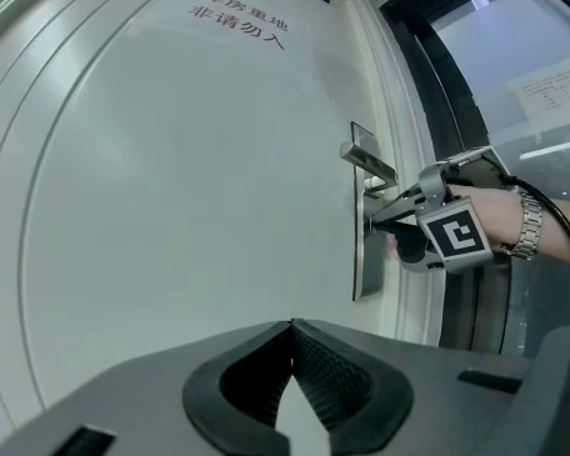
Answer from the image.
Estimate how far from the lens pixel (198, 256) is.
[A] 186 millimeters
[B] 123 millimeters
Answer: A
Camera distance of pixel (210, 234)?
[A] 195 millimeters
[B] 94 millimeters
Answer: A
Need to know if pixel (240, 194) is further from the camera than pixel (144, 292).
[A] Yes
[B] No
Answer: A
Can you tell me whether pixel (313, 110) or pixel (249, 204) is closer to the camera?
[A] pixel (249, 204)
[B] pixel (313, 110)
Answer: A
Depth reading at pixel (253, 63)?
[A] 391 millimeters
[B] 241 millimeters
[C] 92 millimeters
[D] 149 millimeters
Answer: B
